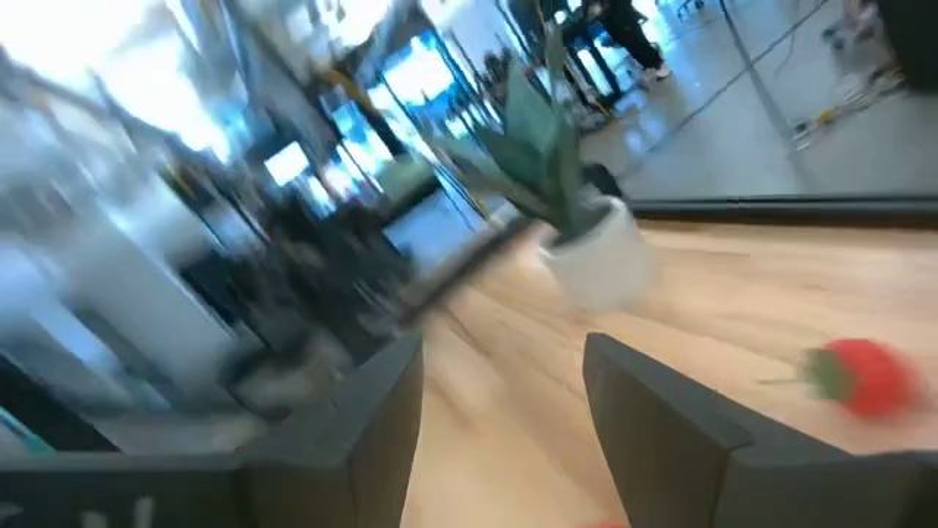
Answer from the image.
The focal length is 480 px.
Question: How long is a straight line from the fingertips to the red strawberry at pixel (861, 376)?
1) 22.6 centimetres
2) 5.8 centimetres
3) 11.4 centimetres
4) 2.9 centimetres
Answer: 1)

